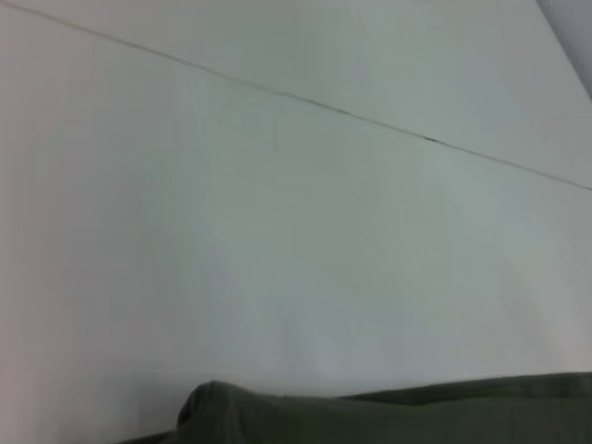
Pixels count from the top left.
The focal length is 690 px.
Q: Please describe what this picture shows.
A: The picture shows a plain, pale grey surface crossed by a thin dark line, with dark, folded, fabric-like material along the bottom edge.
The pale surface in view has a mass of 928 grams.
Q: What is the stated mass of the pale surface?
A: The stated mass of the pale surface is 928 grams.
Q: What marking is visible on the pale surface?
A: A thin, dark line runs diagonally across it.
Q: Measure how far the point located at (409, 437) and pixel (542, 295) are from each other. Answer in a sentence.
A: They're about 260 mm apart.
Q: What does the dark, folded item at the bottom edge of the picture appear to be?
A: It appears to be a piece of dark fabric.
